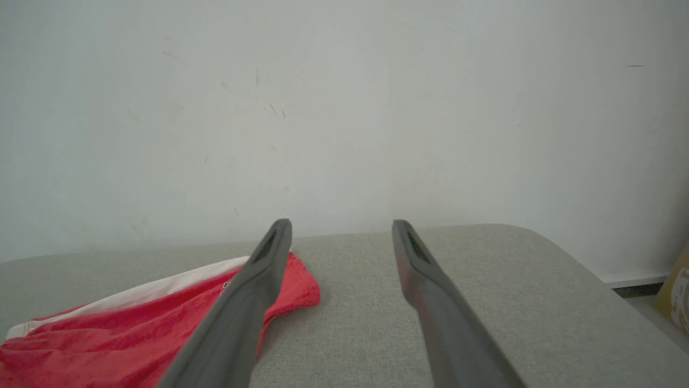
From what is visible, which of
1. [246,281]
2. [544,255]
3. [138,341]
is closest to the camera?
[246,281]

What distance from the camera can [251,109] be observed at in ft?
1.67

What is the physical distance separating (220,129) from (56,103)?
0.35 m

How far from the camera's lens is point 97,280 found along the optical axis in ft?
1.28

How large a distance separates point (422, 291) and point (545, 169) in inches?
23.81

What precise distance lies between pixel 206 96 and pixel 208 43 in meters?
0.09

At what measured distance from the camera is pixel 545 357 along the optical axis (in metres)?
0.22

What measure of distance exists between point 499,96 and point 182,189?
2.199 feet

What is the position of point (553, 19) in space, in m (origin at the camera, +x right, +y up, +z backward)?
(0.347, 0.324, -0.428)

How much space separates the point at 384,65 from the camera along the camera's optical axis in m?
0.47

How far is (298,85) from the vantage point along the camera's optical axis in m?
0.49

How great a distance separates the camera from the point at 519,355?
0.23m

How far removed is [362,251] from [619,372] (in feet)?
0.95

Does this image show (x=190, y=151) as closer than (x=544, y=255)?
No

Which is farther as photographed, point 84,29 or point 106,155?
point 106,155

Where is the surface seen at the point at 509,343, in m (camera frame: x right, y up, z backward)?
(0.150, -0.118, -0.240)

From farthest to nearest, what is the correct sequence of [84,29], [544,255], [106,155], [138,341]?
1. [106,155]
2. [84,29]
3. [544,255]
4. [138,341]

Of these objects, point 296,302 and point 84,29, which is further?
point 84,29

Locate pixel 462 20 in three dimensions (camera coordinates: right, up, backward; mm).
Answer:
(193, 320, -435)

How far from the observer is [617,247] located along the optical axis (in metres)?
0.60

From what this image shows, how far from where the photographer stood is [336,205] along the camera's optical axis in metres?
0.59

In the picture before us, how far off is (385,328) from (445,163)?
0.38 metres

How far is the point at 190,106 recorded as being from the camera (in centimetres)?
51.1
